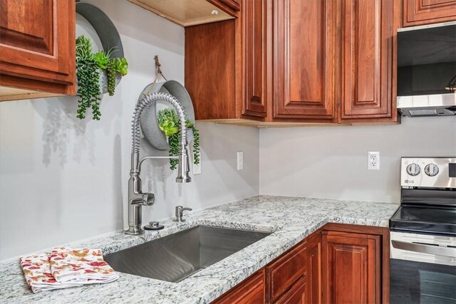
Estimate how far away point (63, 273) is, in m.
1.010
